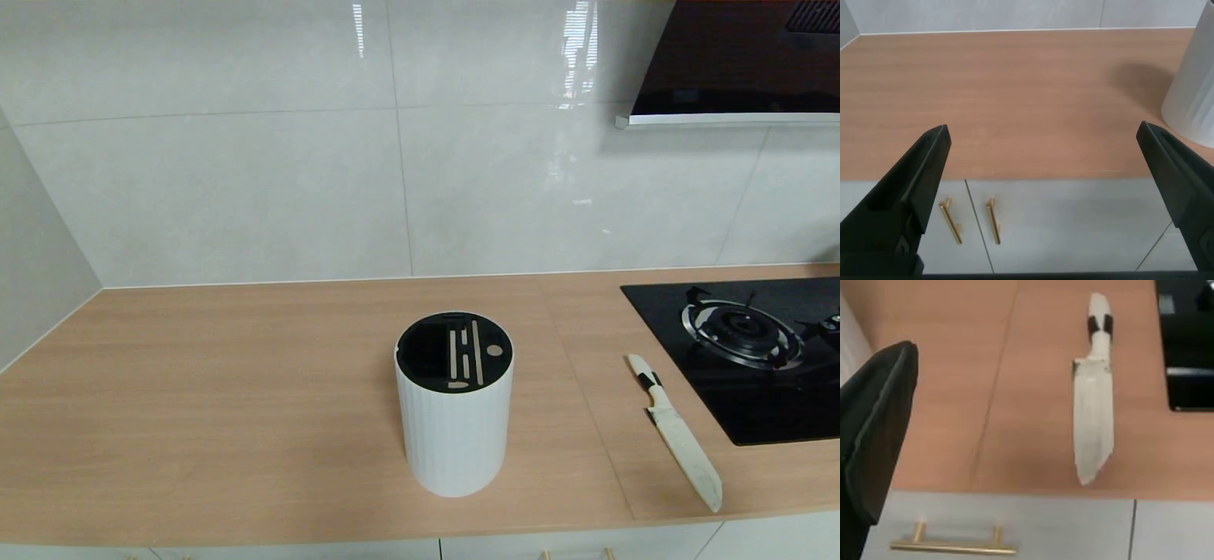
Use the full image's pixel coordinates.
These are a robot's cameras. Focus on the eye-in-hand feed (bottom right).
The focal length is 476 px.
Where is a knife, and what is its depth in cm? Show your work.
Location: (1095, 401)
Edge pixels: (1072, 389), (1113, 389)
Size in pixels = 1113 - 1072 = 41 px
True size ≈ 4.0 cm
Distance from the camera = focal length × true size / size in pixels = 476 × 4.0 / 41 = 46.4 cm
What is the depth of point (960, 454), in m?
0.432
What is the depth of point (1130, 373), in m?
0.483
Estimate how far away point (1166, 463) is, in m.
0.411
